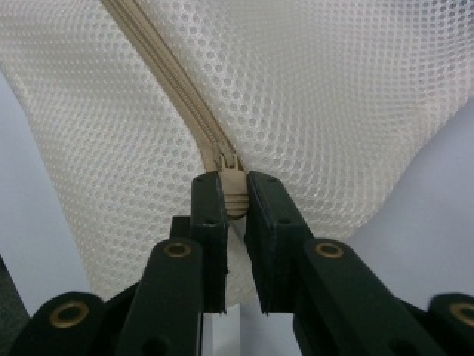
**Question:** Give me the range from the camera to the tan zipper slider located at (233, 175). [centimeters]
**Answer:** 9.5

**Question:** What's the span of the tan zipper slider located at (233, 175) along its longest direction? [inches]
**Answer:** 0.9

